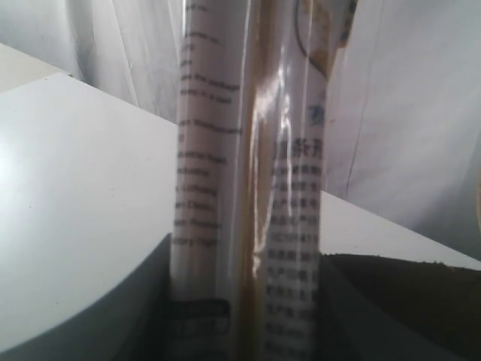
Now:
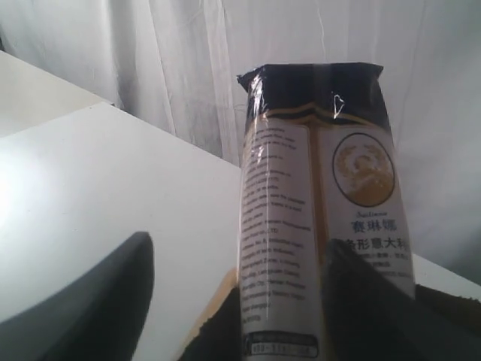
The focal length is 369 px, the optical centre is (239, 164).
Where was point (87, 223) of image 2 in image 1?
[44, 199]
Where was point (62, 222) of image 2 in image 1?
[16, 199]
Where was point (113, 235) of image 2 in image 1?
[72, 210]
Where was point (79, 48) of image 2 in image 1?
[32, 16]
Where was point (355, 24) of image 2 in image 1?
out of view
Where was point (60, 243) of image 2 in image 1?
[14, 220]
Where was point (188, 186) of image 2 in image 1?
[152, 159]
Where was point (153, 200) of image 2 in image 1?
[115, 174]
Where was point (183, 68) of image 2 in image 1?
[143, 35]
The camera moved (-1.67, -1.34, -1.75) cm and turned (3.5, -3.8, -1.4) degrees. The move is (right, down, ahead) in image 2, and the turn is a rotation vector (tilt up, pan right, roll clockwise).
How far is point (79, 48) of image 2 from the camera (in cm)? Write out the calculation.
In image 1: (32, 16)
Lens distortion: small
With the camera's turn undone = (32, 16) rotated by (-3.5, 3.8, 1.4) degrees = (70, 42)
Parallax in x = 70 - 79 = -9 px, too small to triangulate
Depth: about 115.5 cm
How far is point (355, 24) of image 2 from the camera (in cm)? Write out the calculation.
In image 1: out of view, so can't triangulate
Depth: about 52.2 cm
